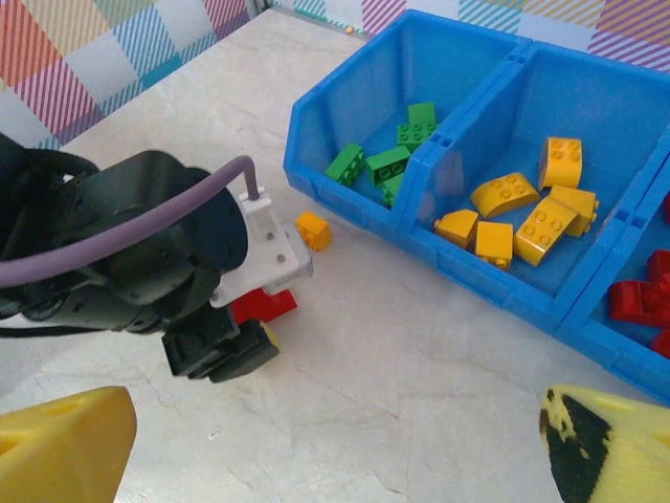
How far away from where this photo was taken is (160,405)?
14.94 inches

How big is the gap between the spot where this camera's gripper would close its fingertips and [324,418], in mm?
279

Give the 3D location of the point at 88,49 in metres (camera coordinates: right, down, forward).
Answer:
(-0.385, -0.323, 0.648)

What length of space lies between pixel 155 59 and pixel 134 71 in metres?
0.05

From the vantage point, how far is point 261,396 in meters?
0.37

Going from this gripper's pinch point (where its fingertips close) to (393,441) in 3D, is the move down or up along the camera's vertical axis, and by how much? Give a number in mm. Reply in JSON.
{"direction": "down", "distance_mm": 118}

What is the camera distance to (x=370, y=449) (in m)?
0.33

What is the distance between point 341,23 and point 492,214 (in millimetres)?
487

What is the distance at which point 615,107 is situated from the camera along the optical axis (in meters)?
0.39

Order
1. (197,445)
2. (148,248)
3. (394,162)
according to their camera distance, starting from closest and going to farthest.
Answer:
(148,248) → (197,445) → (394,162)

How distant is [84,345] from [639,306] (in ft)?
1.72

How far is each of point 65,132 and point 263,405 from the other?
0.60 meters

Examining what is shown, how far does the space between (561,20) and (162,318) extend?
1.767 ft

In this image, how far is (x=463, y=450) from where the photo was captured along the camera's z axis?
322mm

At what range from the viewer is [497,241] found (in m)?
0.38

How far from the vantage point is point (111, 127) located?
0.63 meters

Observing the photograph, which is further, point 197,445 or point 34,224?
point 197,445

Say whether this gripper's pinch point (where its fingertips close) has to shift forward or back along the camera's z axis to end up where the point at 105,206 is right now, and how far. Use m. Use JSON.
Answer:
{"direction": "forward", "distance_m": 0.086}

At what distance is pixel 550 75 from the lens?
16.17 inches

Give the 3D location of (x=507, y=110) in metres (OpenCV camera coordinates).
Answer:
(0.181, -0.146, 0.418)

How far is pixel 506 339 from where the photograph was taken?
1.194ft

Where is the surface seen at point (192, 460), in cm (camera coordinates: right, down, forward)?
(-11.8, 17.7, 34.8)

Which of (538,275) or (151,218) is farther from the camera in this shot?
(538,275)

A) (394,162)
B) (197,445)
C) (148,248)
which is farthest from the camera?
(394,162)

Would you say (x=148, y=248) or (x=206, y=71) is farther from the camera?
(x=206, y=71)

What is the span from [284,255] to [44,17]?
0.59 metres

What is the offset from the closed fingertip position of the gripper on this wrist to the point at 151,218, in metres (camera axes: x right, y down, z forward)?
(-0.072, -0.049, 0.068)
